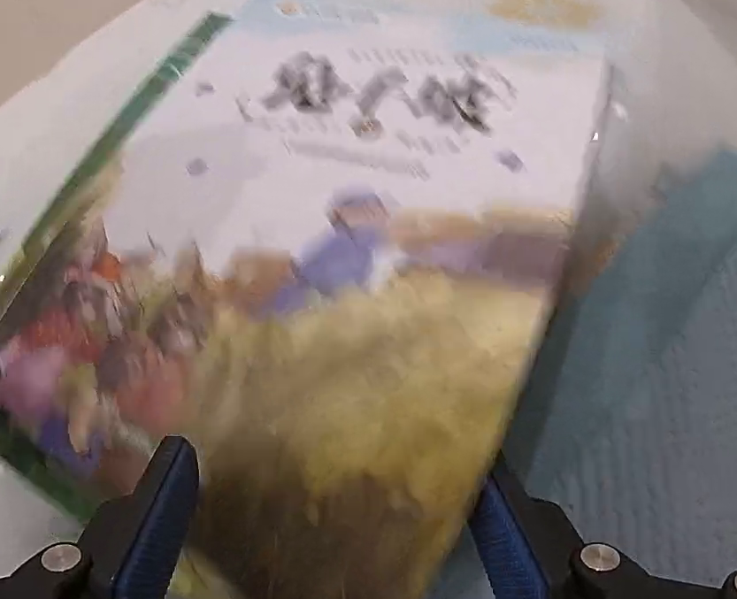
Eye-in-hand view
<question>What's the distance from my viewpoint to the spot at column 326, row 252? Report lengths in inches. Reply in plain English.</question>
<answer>About 5.6 inches.</answer>
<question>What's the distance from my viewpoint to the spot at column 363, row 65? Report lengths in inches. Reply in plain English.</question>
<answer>About 7.2 inches.</answer>
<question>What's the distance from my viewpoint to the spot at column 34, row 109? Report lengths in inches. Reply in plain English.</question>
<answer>About 11.4 inches.</answer>
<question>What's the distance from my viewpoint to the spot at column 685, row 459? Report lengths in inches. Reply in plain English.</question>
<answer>About 5.5 inches.</answer>
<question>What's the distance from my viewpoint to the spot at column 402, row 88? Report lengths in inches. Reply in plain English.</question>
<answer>About 6.8 inches.</answer>
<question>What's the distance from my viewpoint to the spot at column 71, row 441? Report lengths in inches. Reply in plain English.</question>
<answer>About 5.0 inches.</answer>
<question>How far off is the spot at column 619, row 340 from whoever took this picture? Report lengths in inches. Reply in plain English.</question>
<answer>Roughly 6.4 inches.</answer>
